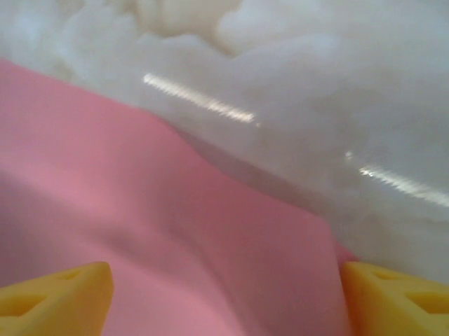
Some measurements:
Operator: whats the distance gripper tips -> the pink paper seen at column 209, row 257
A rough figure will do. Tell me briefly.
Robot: My estimate: 1 centimeter.
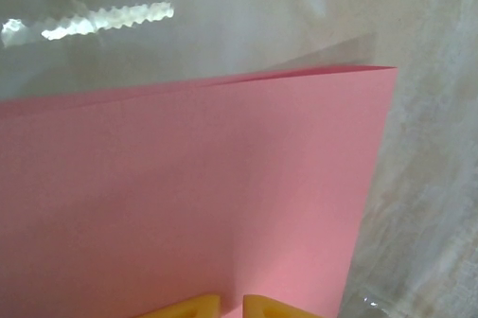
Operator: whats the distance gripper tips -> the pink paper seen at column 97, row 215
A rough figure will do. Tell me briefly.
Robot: My estimate: 5 centimeters.
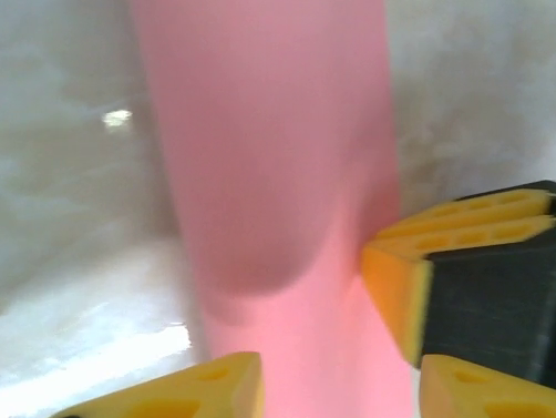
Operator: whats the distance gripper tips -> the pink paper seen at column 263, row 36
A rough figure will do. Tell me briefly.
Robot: My estimate: 9 centimeters.
